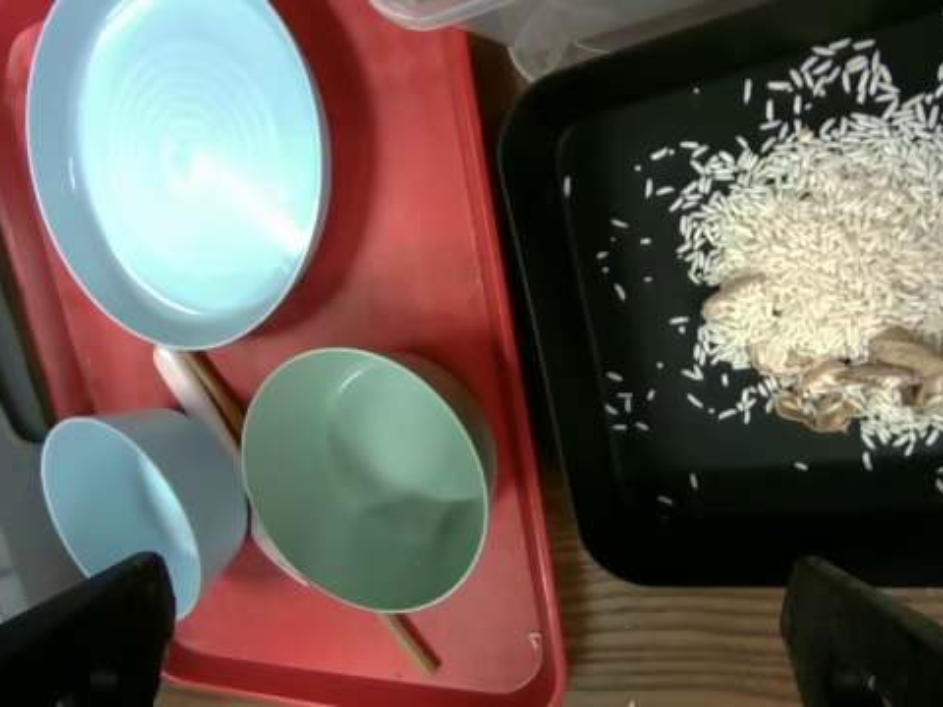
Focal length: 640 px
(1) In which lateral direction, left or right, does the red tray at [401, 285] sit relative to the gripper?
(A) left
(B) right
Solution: A
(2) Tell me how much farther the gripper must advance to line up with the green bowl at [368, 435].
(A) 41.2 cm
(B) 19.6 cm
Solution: B
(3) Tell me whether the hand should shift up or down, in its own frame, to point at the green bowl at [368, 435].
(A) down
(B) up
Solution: A
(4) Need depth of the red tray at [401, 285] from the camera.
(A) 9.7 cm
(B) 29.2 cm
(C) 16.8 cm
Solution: B
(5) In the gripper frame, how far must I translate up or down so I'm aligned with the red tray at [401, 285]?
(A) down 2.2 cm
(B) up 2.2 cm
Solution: A
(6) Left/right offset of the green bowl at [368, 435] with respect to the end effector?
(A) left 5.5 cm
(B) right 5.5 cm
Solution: A
